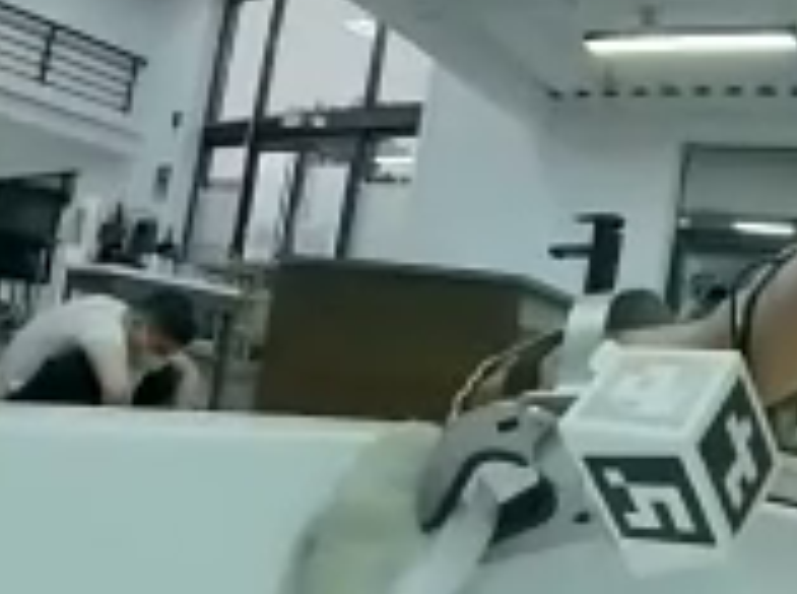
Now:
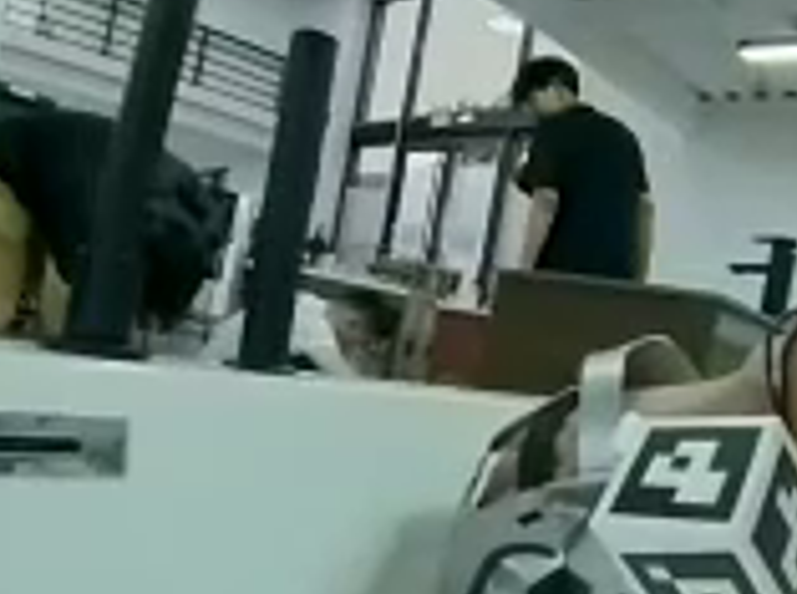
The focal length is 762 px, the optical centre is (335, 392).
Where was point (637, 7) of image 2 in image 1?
out of view
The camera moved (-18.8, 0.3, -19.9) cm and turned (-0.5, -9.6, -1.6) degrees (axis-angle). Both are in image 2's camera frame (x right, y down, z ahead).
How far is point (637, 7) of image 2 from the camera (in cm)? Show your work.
Match in image 1: out of view, so can't triangulate
Estimated depth ≈ 404.5 cm
